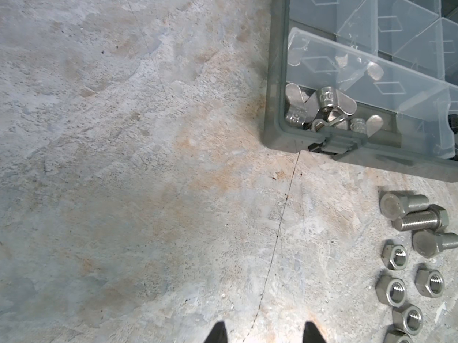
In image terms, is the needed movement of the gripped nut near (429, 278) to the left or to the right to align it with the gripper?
Left
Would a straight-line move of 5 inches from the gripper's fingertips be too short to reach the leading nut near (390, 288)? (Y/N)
Y
